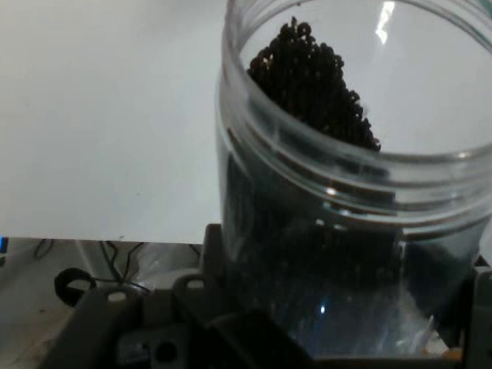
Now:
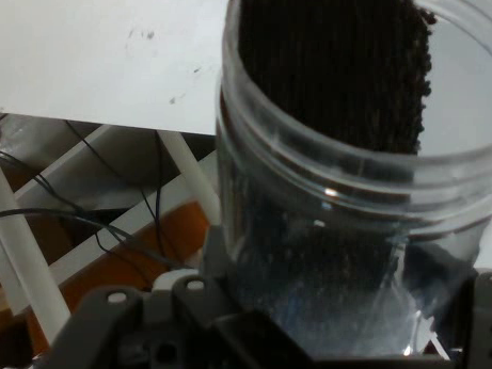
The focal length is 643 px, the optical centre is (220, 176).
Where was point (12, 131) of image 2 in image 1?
[149, 264]
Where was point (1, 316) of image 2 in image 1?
out of view
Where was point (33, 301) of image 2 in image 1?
out of view
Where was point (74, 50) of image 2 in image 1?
[184, 173]
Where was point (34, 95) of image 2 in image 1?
[150, 221]
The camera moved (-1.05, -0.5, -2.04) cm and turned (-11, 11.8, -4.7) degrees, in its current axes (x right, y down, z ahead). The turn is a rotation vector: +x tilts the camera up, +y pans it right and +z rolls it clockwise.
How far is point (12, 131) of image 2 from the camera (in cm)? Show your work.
Same point in image 1: (149, 264)
Lens distortion: small
Without the rotation = (149, 264) rotated by (11, -11.8, 4.7) degrees = (8, 129)
Shift in x = 8 - 12 = -4 px, too small to triangulate
Depth ≈ 162.3 cm
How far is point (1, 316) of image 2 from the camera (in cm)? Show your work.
Same point in image 1: out of view, so can't triangulate
Depth ≈ 183.4 cm
